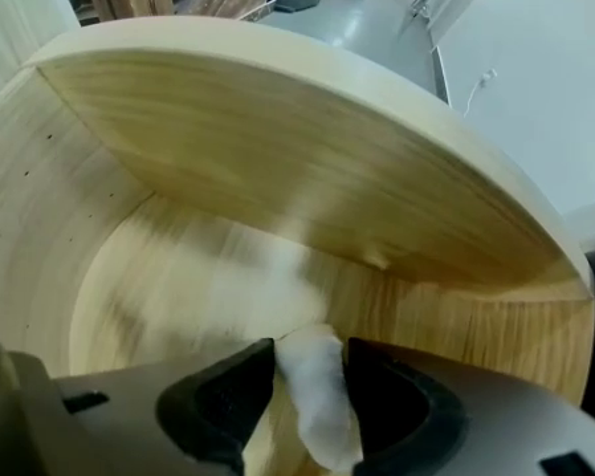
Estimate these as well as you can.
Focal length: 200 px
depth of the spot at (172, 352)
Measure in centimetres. 10.0cm
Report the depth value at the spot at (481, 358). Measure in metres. 0.095m
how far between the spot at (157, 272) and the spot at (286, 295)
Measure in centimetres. 8.0cm
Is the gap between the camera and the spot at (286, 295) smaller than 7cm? No
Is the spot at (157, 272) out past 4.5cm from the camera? Yes
